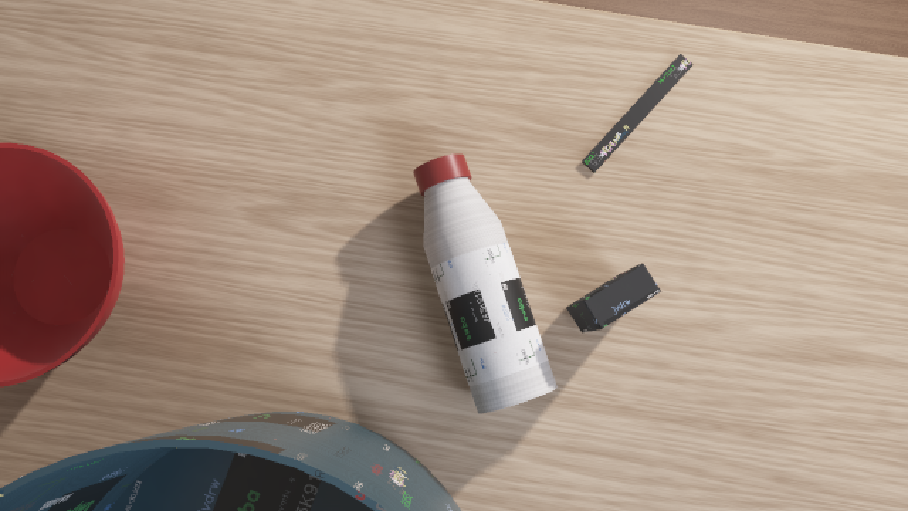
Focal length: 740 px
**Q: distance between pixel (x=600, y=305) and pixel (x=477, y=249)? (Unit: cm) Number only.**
6.9

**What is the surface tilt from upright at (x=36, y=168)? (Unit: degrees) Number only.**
21

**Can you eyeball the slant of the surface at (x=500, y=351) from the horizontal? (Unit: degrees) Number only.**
5

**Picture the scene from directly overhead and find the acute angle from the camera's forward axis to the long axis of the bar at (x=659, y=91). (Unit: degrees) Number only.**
42

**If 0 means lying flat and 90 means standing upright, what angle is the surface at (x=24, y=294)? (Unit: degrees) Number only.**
1

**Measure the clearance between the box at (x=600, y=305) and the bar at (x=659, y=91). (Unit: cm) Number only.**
6.1

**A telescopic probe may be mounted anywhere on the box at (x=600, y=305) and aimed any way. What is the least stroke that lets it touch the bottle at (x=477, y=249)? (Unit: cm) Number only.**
2.2

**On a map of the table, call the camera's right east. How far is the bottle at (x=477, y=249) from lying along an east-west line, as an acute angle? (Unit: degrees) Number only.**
72

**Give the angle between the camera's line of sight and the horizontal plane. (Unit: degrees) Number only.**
82

